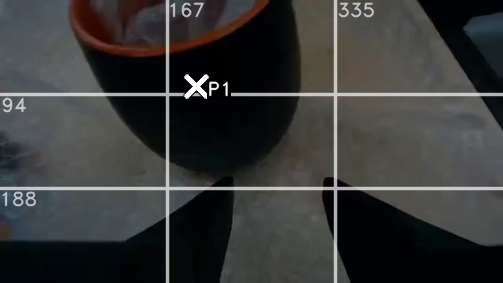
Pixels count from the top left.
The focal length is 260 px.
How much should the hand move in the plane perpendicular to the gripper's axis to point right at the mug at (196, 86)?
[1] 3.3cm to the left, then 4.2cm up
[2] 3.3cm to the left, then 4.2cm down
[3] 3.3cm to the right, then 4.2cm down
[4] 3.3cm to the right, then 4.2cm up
[1] 3.3cm to the left, then 4.2cm up
